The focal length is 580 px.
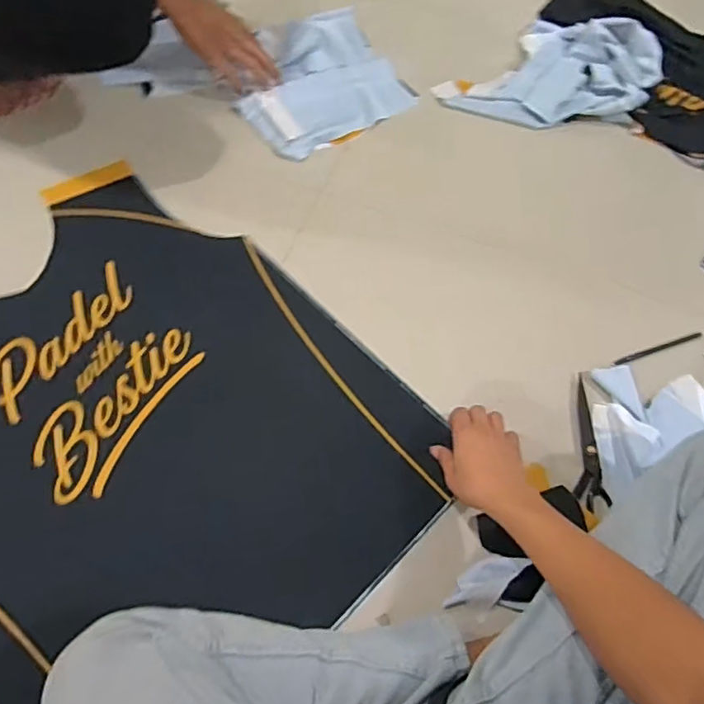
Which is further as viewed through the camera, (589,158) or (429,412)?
(589,158)

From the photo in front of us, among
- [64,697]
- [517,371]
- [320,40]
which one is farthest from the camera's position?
[320,40]

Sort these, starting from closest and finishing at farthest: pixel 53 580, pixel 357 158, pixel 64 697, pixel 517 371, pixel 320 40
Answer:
pixel 64 697 → pixel 53 580 → pixel 517 371 → pixel 357 158 → pixel 320 40

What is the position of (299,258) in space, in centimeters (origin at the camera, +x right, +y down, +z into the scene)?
(-7.2, -13.6, 84.6)

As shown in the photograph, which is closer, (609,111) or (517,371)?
(517,371)

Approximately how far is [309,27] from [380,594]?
3.043 feet

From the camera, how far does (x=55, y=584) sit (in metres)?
0.68

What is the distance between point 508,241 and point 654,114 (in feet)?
1.25

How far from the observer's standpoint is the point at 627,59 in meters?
0.94

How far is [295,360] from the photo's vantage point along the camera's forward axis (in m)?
0.79

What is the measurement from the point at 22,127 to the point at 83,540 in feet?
2.25

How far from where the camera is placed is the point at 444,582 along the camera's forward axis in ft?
2.15

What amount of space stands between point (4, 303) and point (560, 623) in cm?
79.1

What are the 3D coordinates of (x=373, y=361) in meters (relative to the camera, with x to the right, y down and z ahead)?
(0.032, 0.011, 0.779)

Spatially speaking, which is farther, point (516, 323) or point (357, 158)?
point (357, 158)

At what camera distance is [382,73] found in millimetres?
984

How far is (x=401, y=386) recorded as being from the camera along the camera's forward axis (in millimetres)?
758

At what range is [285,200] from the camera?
34.72 inches

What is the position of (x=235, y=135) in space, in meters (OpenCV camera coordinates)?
(-0.181, -0.347, 0.942)

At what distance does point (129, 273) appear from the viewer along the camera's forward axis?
0.85 metres

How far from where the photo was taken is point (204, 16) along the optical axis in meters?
0.89

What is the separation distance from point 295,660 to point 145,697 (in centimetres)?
12.2

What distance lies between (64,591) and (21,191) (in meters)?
0.63
